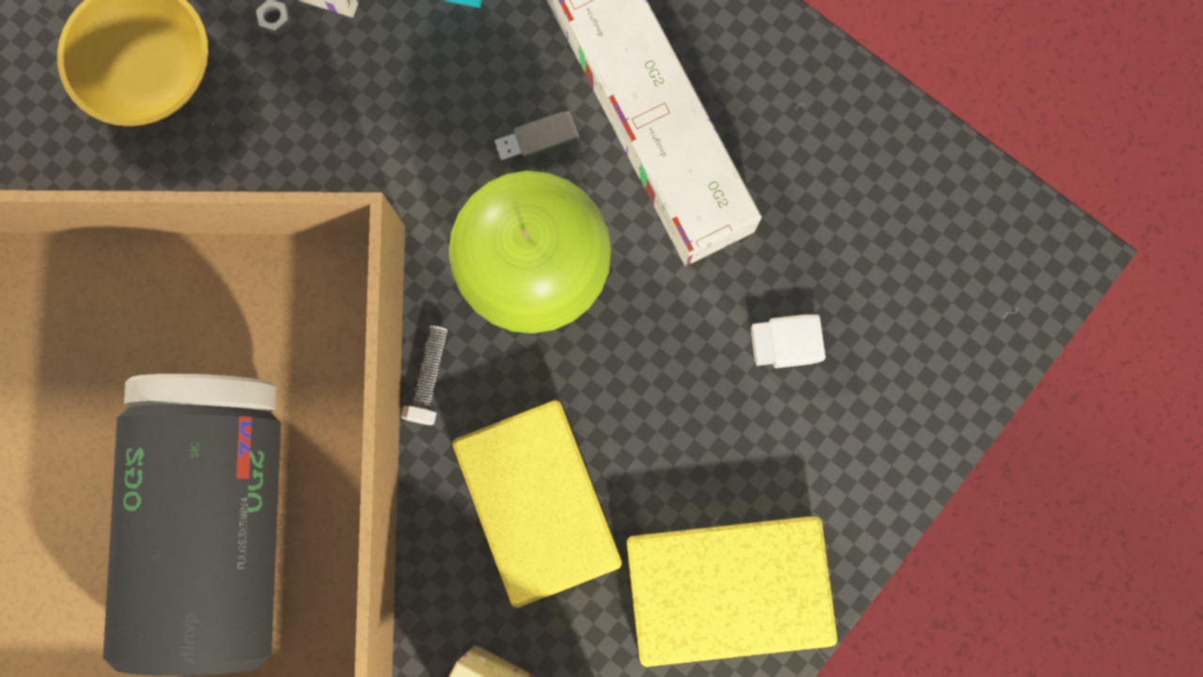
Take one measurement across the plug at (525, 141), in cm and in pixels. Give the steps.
Physical span ≈ 4.5 cm
Opposite edges: (498, 151), (574, 125)
Span in the image = √((574 − 498)² + (151 − 125)²) = 80 px
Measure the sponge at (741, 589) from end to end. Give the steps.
Physical span ≈ 10.0 cm
Opposite edges: (633, 601), (828, 580)
Span in the image = √((828 − 633)² + (601 − 580)²) = 196 px
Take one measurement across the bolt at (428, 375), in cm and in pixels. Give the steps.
Physical span ≈ 5.2 cm
Opposite edges: (417, 421), (440, 327)
Span in the image = √((440 − 417)² + (421 − 327)²) = 97 px
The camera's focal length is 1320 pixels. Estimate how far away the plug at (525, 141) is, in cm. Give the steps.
Distance = focal length × physical span ÷ span in the image = 1320 × 4.5 ÷ 80 = 74.2 cm
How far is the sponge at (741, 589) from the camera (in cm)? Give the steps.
Distance = focal length × physical span ÷ span in the image = 1320 × 10.0 ÷ 196 = 67.3 cm
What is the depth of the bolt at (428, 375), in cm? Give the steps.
Distance = focal length × physical span ÷ span in the image = 1320 × 5.2 ÷ 97 = 70.8 cm
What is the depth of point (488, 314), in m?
0.677
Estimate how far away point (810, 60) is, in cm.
74.7
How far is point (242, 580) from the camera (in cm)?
64.1
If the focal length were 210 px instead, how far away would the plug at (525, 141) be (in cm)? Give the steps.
Distance = focal length × physical span ÷ span in the image = 210 × 4.5 ÷ 80 = 11.8 cm
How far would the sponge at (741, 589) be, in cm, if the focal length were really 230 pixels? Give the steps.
Distance = focal length × physical span ÷ span in the image = 230 × 10.0 ÷ 196 = 11.7 cm
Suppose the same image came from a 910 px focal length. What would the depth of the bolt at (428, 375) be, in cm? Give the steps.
Distance = focal length × physical span ÷ span in the image = 910 × 5.2 ÷ 97 = 48.8 cm
